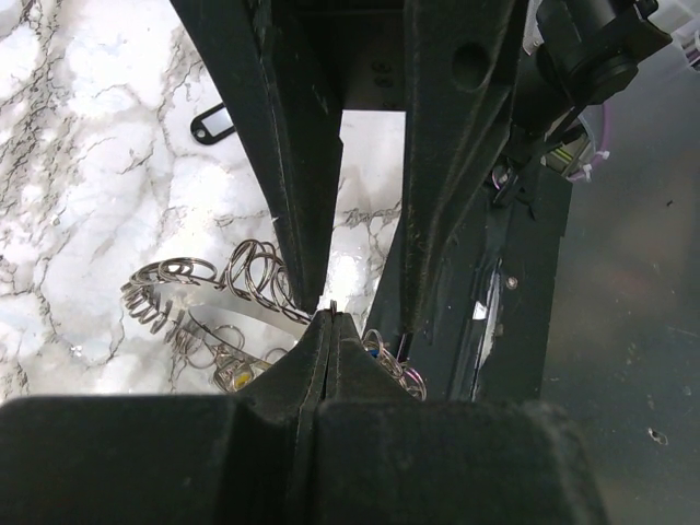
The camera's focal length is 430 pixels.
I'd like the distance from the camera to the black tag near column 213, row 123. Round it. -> 32 cm from the camera.
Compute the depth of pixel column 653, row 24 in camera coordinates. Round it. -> It's about 29 cm away.
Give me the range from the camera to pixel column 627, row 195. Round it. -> That's 46 cm.
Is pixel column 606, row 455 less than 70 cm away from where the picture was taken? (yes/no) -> yes
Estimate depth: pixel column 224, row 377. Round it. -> Estimated at 27 cm.
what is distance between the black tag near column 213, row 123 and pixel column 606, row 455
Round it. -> Just about 42 cm.
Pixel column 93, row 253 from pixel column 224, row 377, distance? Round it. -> Estimated: 11 cm.
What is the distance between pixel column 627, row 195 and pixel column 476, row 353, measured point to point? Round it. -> It comes to 27 cm.
